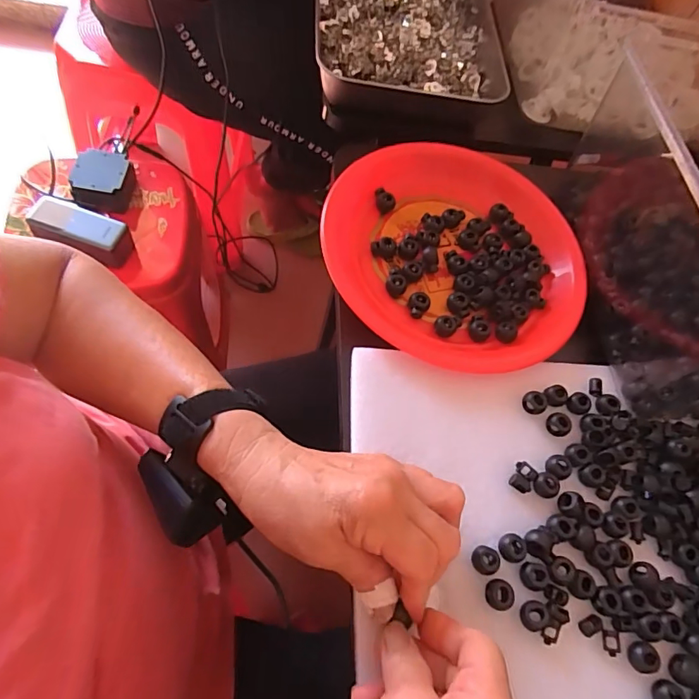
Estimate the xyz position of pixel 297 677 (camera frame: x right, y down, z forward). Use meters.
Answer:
(-0.049, 0.308, 0.449)

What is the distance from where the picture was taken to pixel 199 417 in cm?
29.5

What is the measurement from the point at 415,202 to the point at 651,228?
21.2 centimetres

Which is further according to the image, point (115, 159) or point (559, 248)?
point (115, 159)

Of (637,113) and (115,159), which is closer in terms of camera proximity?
(637,113)

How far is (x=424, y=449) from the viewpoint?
13.32 inches

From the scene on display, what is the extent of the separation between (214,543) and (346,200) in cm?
33.0

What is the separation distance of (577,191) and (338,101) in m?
0.25

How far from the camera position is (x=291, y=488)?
26.4cm

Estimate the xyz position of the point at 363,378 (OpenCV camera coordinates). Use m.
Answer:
(0.010, 0.022, 0.359)

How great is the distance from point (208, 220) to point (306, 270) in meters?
0.33

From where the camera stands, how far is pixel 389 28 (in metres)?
0.54

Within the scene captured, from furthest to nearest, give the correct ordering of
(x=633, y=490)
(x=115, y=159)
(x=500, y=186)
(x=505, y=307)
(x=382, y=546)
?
1. (x=115, y=159)
2. (x=500, y=186)
3. (x=505, y=307)
4. (x=633, y=490)
5. (x=382, y=546)

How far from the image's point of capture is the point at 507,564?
1.028 feet

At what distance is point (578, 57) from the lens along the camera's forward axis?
0.56 metres

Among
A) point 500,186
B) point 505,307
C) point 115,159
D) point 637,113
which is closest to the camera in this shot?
point 505,307

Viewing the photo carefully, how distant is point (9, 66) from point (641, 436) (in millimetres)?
1846

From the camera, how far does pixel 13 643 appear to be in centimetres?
21.4

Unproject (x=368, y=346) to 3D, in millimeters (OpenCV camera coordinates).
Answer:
(14, -3, 366)

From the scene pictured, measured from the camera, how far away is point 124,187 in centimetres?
76.5

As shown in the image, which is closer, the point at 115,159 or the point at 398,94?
the point at 398,94

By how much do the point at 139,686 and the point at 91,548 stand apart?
9.3cm

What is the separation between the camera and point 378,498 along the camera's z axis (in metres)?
0.25
